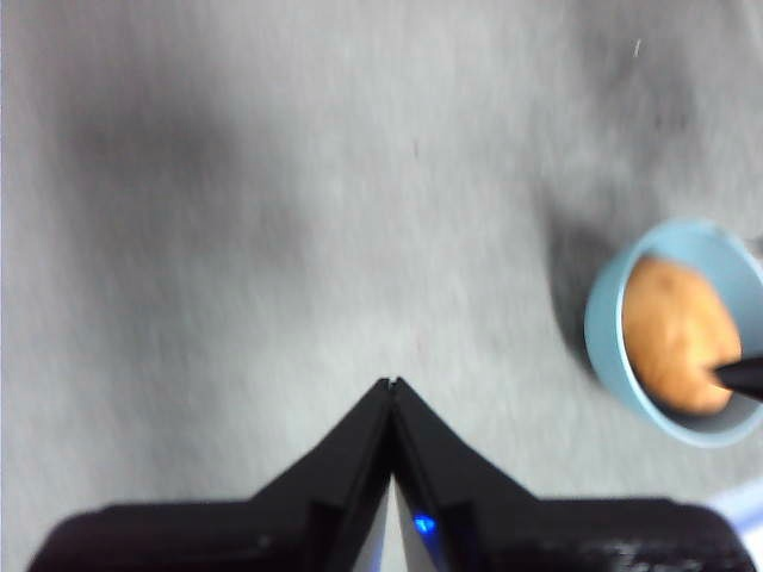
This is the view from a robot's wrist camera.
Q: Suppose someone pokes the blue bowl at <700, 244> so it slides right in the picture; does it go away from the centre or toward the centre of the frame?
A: away from the centre
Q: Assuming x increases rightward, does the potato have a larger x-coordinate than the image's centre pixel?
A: yes
